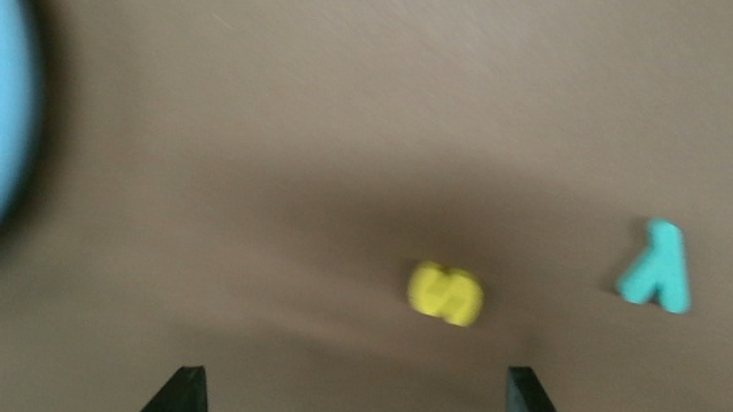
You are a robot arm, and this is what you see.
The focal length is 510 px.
**Operator question: how far should I jog the arm left/right and up/down to center on the blue plate seen at (1,64)? Reply in plain English.**
Needs 12.0 cm to the left and 10.2 cm up to point at the blue plate seen at (1,64).

